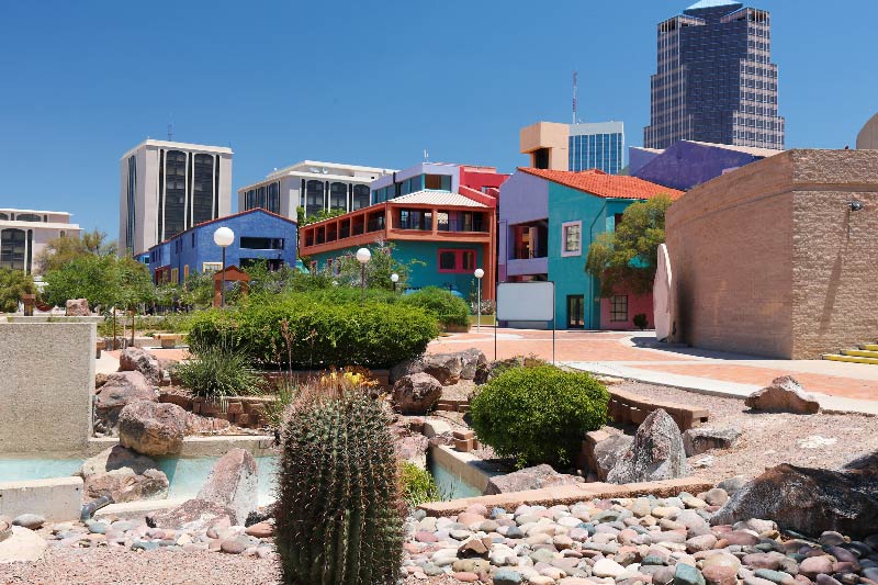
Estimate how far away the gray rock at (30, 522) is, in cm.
623.0
